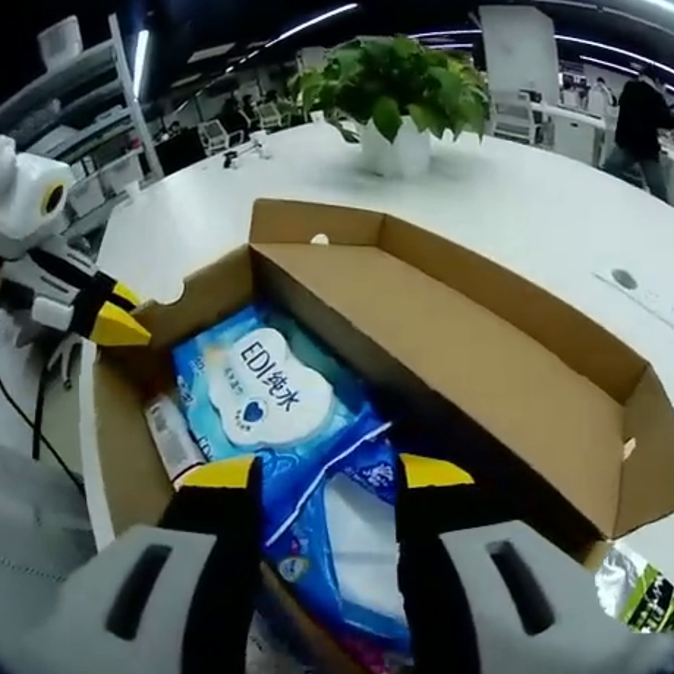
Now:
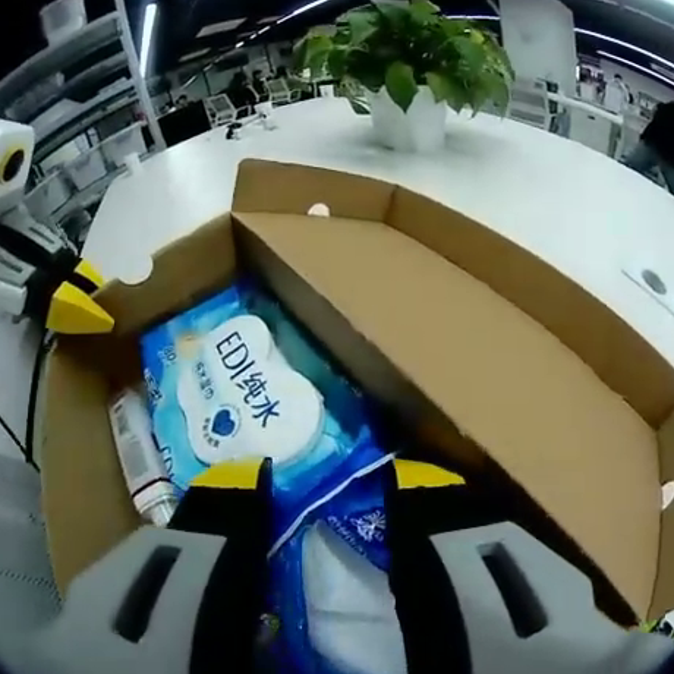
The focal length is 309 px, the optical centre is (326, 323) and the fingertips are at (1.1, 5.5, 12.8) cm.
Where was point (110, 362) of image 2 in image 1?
[143, 373]
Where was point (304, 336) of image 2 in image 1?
[314, 342]
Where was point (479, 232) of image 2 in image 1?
[458, 252]
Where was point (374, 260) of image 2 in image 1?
[369, 279]
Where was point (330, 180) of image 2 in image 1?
[328, 214]
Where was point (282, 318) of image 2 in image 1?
[296, 329]
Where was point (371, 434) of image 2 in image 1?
[372, 408]
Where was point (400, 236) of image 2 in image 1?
[391, 258]
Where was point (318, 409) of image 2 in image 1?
[329, 396]
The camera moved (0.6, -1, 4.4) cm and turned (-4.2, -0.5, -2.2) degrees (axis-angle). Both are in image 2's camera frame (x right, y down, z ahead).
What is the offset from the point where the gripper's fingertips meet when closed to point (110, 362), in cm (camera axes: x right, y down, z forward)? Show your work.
Same point in image 1: (143, 373)
Lens distortion: too large to triangulate
Depth by eye ≈ 18.9 cm
Right of the camera ≈ -16.1 cm
Down from the camera ≈ 3.0 cm
From the fingertips = (right, down, depth) - fingertips = (-16.1, 3.0, 18.9) - (1.1, 5.5, 12.8) = (-17.2, -2.5, 6.1) cm
If I closed now, would that point be between the fingertips? no
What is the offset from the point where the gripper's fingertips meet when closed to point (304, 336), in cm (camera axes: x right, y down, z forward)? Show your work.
Same point in image 1: (314, 342)
Lens distortion: small
Corrected for the turn = (314, 342) rotated by (4.2, 0.5, 2.2) degrees = (316, 319)
Disparity in y = 319 - 336 = -17 px
Pixels from centre = 319 - 323 = -4 px
Depth = (focal length × move down - pixels from centre × move ahead) / disparity = (309 × (-1) - (-4) × 4.4) / (-17) = (-309 - (-17.6)) / (-17) = -291.4 / (-17) = 17.1 cm
Right of the camera = (x - centre x) × depth / focal length = (304 - 326) × 17.1 / 309 = -1.2 cm
Down from the camera = (y - centre y) × depth / focal length = (336 - 323) × 17.1 / 309 = 0.7 cm
From the fingertips = (right, down, depth) - fingertips = (-1.2, 0.7, 17.1) - (1.1, 5.5, 12.8) = (-2.3, -4.8, 4.3) cm
If I closed now, would that point be between the fingertips? no
